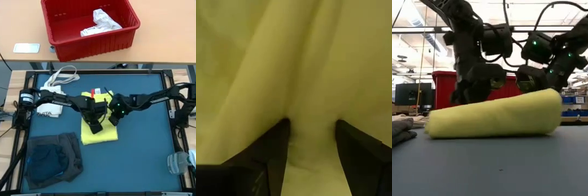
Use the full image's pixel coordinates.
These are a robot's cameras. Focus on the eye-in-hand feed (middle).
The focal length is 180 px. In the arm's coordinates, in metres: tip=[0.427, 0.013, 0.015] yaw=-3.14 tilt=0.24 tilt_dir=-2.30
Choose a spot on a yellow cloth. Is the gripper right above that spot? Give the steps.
Yellow cloth: at (311, 116)
Going straight down, the gripper lands at: (314, 128)
Error right in the image ~ -0.001 m
Error up in the image ~ 0.008 m
Image right, in the arm's axes = (cos(yaw), sin(yaw)) = (cos(-3.14), sin(-3.14)) = (-1.000, -0.002)
Image up, in the arm's axes = (-sin(yaw), cos(yaw)) = (0.002, -1.000)
Move = error right * image right + error up * image up = -0.001 * (-1.000, -0.002) + 0.008 * (0.002, -1.000) = (0.001, -0.008) m
Goal = tip + move = (0.427, 0.013) + (0.001, -0.008) = (0.428, 0.005) m
Length of the move = sqrt(0.001**2 + (-0.008)**2) = 0.008 m
Lined up (within 0.02 m)? 0.008 < 0.02, so yes
